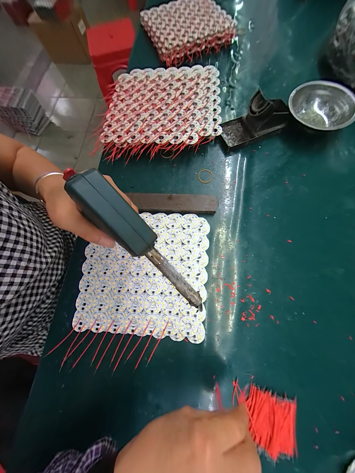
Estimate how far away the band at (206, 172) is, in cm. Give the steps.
Opposite edges: (197, 176), (213, 176)
Physical size ≈ 3.4 cm
Size in the image = 213 - 197 = 16 px
Focal length ≈ 150 px
Distance from the camera = focal length · physical size / size in the image = 150 · 3.4 / 16 = 31.9 cm
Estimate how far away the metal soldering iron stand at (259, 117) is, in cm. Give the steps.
Opposite edges: (226, 151), (280, 99)
Physical size ≈ 15.8 cm
Size in the image = √((280 - 226)² + (151 - 99)²) = 75 px
Distance from the camera = focal length · physical size / size in the image = 150 · 15.8 / 75 = 31.6 cm
